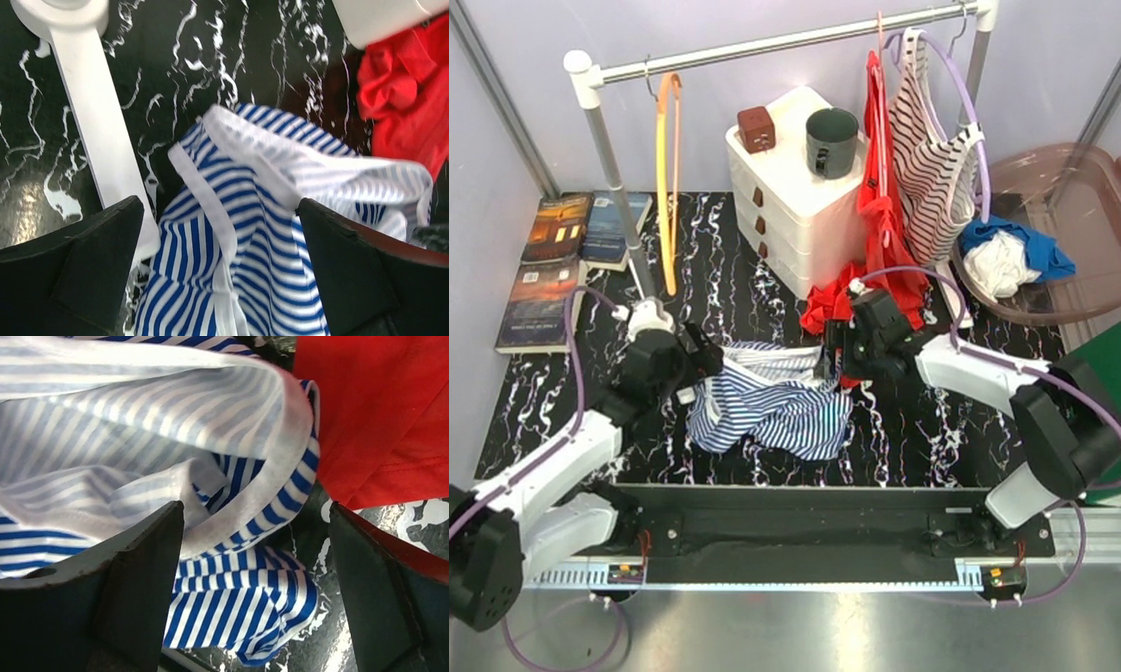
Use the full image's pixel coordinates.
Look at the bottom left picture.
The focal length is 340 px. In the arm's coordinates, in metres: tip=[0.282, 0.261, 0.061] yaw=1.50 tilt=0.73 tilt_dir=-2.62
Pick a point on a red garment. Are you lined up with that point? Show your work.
Red garment: pixel (418, 371)
Going straight down, the gripper lands at: (253, 512)
Gap right in the picture ≈ 0.059 m
Gap up in the picture ≈ 0.060 m
Picture right, in the arm's axes = (cos(yaw), sin(yaw)) = (cos(1.50), sin(1.50)) = (0.071, 0.997)
Picture up, in the arm's axes = (-sin(yaw), cos(yaw)) = (-0.997, 0.071)
Move = gap right × picture right + gap up × picture up = 0.059 × (0.071, 0.997) + 0.060 × (-0.997, 0.071) = (-0.056, 0.063) m
Target = tip + move = (0.282, 0.261) + (-0.056, 0.063) = (0.226, 0.324) m
Distance to move = √((-0.056)² + 0.063²) = 0.084 m
Lined up (within 0.02 m)? 0.084 ≥ 0.02, so no
